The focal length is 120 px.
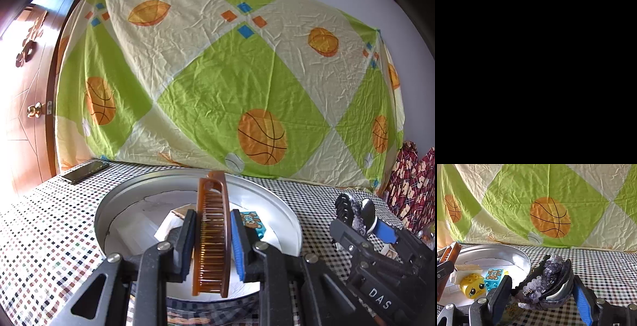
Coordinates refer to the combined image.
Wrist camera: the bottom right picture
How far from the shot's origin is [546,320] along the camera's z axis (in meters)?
0.176

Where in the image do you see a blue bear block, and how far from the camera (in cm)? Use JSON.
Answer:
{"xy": [494, 277], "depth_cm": 20.3}

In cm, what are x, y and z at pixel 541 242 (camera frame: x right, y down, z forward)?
(2.0, -1.1, 50.6)

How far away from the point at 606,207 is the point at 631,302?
34.5cm

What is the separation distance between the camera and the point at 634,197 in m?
0.337

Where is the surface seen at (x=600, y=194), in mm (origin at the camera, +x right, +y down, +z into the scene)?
(238, -193, 372)

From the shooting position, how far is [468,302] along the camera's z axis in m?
0.197

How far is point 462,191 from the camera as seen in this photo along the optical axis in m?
0.476

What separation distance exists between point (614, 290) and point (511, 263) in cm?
30.0

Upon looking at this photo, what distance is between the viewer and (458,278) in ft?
0.676

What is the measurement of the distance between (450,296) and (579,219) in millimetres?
476

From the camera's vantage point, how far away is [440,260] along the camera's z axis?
144 mm

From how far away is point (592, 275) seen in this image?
29.9 cm

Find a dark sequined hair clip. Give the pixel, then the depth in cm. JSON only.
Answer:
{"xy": [545, 283], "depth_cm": 10.7}

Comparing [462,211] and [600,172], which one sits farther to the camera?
[462,211]

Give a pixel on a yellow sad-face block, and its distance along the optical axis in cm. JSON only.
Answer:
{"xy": [474, 288], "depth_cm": 21.1}

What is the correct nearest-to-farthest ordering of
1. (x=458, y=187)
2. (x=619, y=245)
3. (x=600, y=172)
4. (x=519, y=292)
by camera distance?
(x=519, y=292), (x=600, y=172), (x=619, y=245), (x=458, y=187)

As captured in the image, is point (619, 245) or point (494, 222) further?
point (494, 222)

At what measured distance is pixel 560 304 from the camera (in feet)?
0.314

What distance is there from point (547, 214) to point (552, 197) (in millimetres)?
71

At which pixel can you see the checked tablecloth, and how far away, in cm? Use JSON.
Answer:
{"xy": [616, 277], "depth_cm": 27.2}
